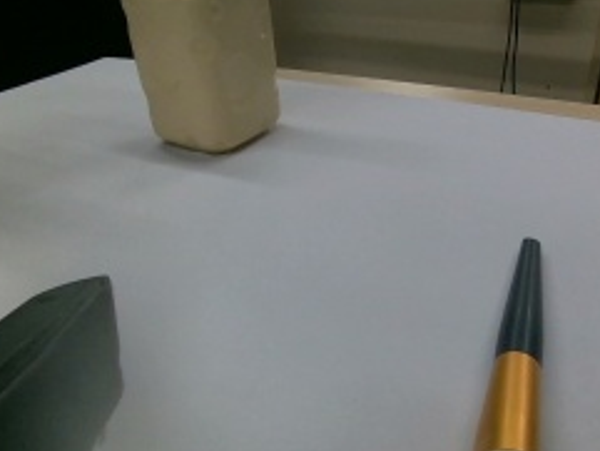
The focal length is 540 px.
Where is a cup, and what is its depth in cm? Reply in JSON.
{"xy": [200, 28], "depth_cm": 34.3}
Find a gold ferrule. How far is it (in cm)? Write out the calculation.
Position in the image: (509, 427)
Edge pixels: (487, 405), (536, 408)
Apparent span = √((536 − 487)² + (408 − 405)²) = 49 px
Physical span ≈ 1.5 cm
Depth = focal length × physical span / apparent span = 540 × 1.5 / 49 = 16.5 cm
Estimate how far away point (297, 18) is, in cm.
166.1
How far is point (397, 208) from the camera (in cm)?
31.5
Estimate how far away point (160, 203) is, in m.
0.341
